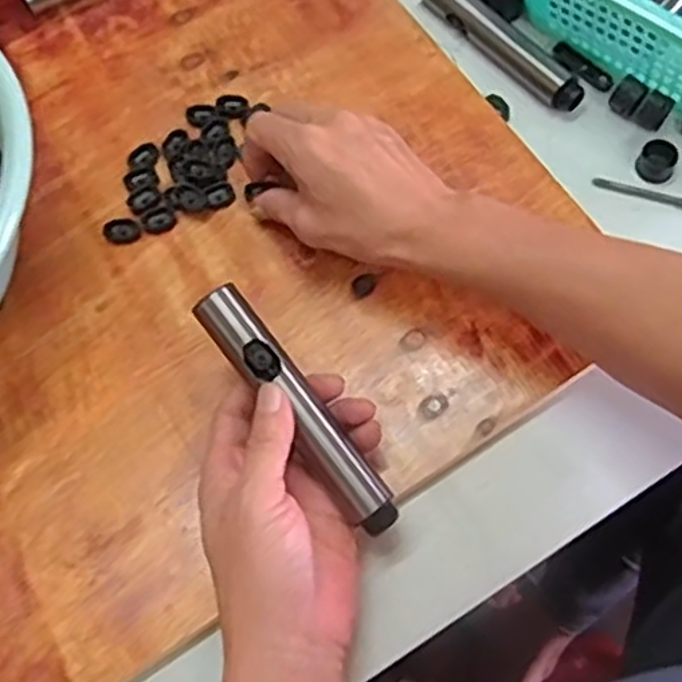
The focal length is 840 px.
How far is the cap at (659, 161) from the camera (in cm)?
56.4
